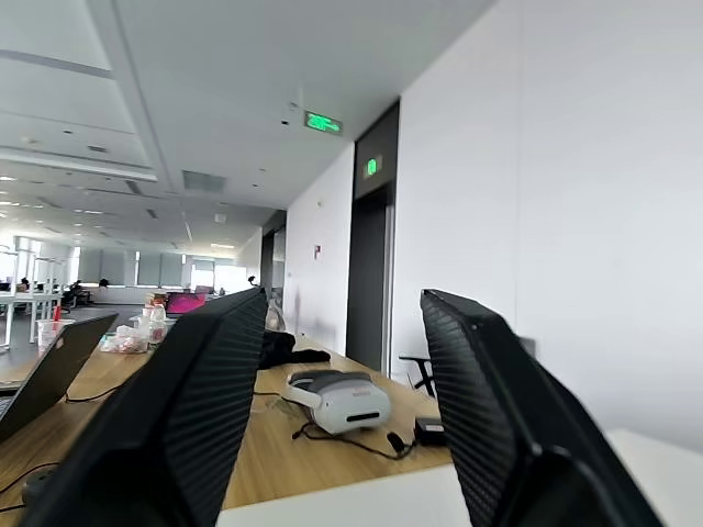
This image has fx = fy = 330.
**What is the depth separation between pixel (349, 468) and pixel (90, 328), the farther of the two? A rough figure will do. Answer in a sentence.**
Depth difference is 141 mm.

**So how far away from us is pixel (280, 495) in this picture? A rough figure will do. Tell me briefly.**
464 mm or so.

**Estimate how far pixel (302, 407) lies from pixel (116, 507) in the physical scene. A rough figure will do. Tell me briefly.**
Somewhere around 804 mm.

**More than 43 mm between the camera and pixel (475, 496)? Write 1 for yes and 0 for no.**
1

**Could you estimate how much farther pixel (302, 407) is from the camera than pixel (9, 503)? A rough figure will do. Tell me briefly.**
Just about 402 mm.

